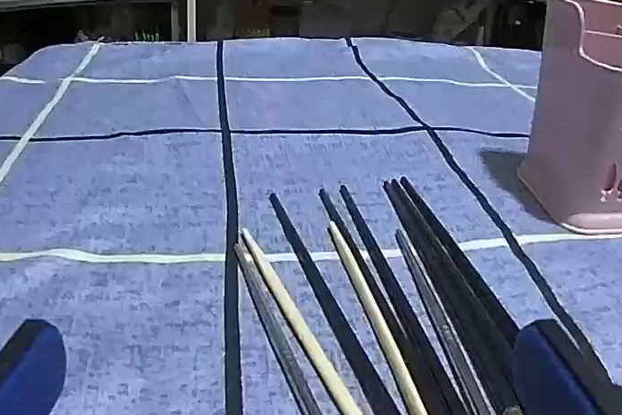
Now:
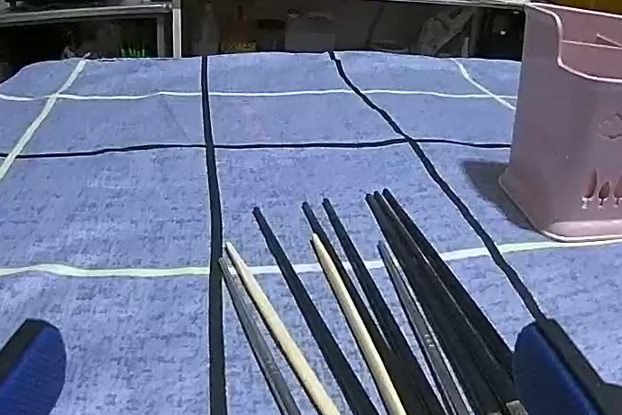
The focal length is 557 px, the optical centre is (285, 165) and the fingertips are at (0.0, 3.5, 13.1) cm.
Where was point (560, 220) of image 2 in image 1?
[578, 212]
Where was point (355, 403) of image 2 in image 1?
[373, 396]
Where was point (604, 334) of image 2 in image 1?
out of view
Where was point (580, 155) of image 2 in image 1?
[601, 147]
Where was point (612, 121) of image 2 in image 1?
out of view
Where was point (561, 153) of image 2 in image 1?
[580, 145]
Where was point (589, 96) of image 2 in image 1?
[611, 87]
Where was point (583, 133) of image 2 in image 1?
[605, 126]
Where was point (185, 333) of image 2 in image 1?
[199, 322]
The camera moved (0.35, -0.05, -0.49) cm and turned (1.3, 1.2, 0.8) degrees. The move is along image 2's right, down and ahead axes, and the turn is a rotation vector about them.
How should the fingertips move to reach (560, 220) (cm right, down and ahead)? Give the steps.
In image 1: (578, 212)
Lens distortion: too large to triangulate
Estimated depth ≈ 33.2 cm
Right of the camera ≈ 18.0 cm
Down from the camera ≈ 3.6 cm
Offset = (right, down, depth) − fingertips = (18.0, 3.6, 33.2) − (0.0, 3.5, 13.1) = (18.0, 0.1, 20.1) cm
Between the fingers? no
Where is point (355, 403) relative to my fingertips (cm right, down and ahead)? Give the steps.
In image 1: (373, 396)
Lens distortion: too large to triangulate
Estimated depth ≈ 21.0 cm
Right of the camera ≈ 2.8 cm
Down from the camera ≈ 9.7 cm
Offset = (right, down, depth) − fingertips = (2.8, 9.7, 21.0) − (0.0, 3.5, 13.1) = (2.8, 6.2, 7.9) cm
Between the fingers? no
